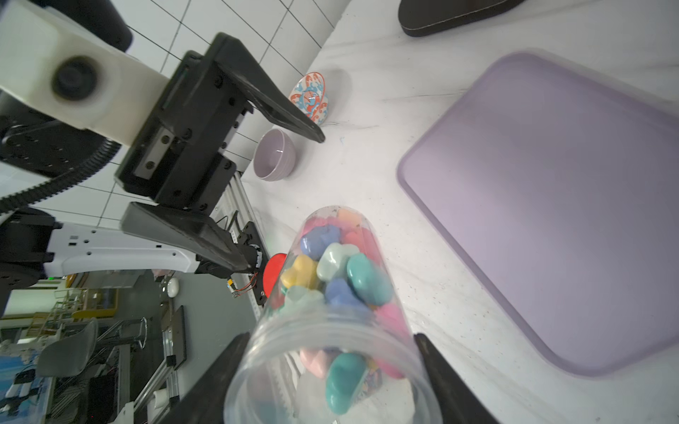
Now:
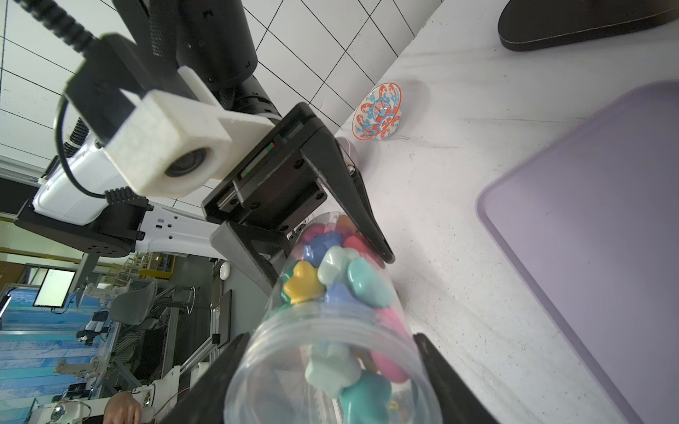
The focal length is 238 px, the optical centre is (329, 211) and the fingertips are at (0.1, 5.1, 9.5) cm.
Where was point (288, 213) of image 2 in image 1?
[202, 188]
